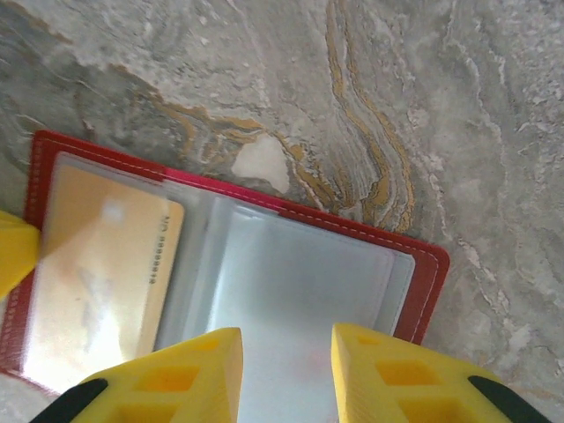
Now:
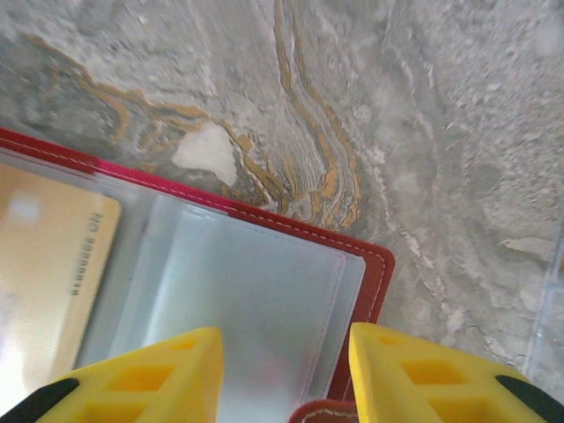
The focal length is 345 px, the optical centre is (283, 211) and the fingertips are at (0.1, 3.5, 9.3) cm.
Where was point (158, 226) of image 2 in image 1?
[217, 224]
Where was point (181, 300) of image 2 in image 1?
[238, 291]
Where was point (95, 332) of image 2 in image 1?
[171, 314]
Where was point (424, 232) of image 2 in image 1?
[486, 243]
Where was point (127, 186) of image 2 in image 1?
[190, 190]
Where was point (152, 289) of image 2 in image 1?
[214, 279]
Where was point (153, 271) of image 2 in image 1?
[214, 264]
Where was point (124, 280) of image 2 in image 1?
[192, 271]
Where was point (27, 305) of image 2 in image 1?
[119, 290]
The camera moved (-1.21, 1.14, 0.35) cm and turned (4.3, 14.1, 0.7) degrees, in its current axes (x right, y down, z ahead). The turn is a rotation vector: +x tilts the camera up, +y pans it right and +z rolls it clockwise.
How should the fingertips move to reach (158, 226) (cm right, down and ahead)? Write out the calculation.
In image 1: (217, 224)
Lens distortion: small
Without the rotation = (217, 224) rotated by (-4.3, -14.1, -0.7) degrees = (122, 254)
Shift in x = 122 − 158 = -36 px
Pixels from centre = 122 − 283 = -161 px
Depth = (focal length × move right − pixels from centre × move ahead) ÷ shift = (345 × (-1.21) − (-161) × 0.35) ÷ (-36) = (-417.45 − (-56.35)) ÷ (-36) = -361.1 ÷ (-36) = 10.0 cm
Right of the camera = (x − centre x) × depth ÷ focal length = (158 − 283) × 10.0 ÷ 345 = -3.6 cm
Down from the camera = (y − centre y) × depth ÷ focal length = (226 − 211) × 10.0 ÷ 345 = 0.4 cm
From the fingertips = (right, down, depth) − fingertips = (-3.6, 0.4, 10.0) − (0.1, 3.5, 9.3) = (-3.7, -3.1, 0.7) cm
Between the fingers? no
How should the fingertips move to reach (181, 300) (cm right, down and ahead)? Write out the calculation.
In image 1: (238, 291)
Lens distortion: small
Without the rotation = (238, 291) rotated by (-4.3, -14.1, -0.7) degrees = (146, 326)
Shift in x = 146 − 181 = -35 px
Pixels from centre = 146 − 283 = -137 px
Depth = (focal length × move right − pixels from centre × move ahead) ÷ shift = (345 × (-1.21) − (-137) × 0.35) ÷ (-35) = (-417.45 − (-47.95)) ÷ (-35) = -369.5 ÷ (-35) = 10.6 cm
Right of the camera = (x − centre x) × depth ÷ focal length = (181 − 283) × 10.6 ÷ 345 = -3.1 cm
Down from the camera = (y − centre y) × depth ÷ focal length = (300 − 211) × 10.6 ÷ 345 = 2.7 cm
From the fingertips = (right, down, depth) − fingertips = (-3.1, 2.7, 10.6) − (0.1, 3.5, 9.3) = (-3.2, -0.8, 1.3) cm
Between the fingers? maybe
